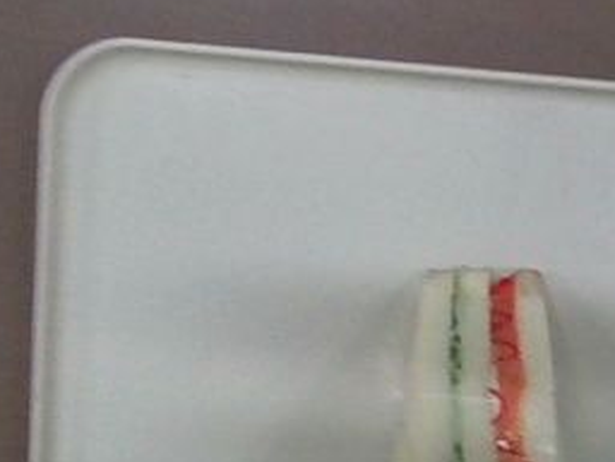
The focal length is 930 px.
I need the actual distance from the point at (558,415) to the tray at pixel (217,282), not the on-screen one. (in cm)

approx. 15.3 cm

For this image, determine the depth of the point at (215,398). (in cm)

approx. 39.6 cm

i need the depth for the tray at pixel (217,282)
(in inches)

approx. 15.3 in

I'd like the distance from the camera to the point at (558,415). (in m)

approx. 0.386 m

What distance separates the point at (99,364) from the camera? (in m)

approx. 0.398 m

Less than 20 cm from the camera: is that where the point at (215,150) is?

no

